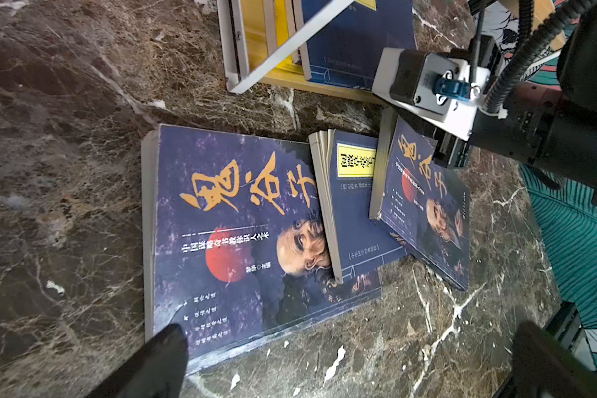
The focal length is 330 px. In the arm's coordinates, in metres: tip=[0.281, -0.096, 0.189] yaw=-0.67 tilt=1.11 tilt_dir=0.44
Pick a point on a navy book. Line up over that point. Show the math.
Navy book: at (239, 280)
Going straight down, the gripper lands at: (154, 337)
Gap right in the image ≈ 0.045 m
Gap up in the image ≈ 0.034 m
Image right, in the arm's axes = (cos(yaw), sin(yaw)) = (cos(-0.67), sin(-0.67)) = (0.784, -0.621)
Image up, in the arm's axes = (-sin(yaw), cos(yaw)) = (0.621, 0.784)
Move = gap right × image right + gap up × image up = 0.045 × (0.784, -0.621) + 0.034 × (0.621, 0.784) = (0.056, -0.001) m
New position = tip + move = (0.281, -0.096) + (0.056, -0.001) = (0.337, -0.097) m
Distance to move = √(0.056² + (-0.001)²) = 0.056 m
Lined up already (within 0.02 m)? 0.056 ≥ 0.02, so no
